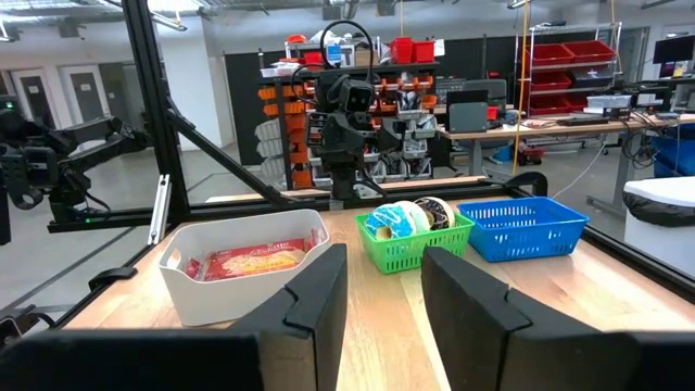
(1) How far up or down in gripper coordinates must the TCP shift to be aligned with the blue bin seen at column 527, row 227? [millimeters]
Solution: Shift 147 millimeters down.
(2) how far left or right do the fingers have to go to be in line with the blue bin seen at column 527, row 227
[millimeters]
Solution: Just about 228 millimeters to the right.
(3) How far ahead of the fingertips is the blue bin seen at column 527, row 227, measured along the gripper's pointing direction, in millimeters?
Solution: 332 millimeters ahead.
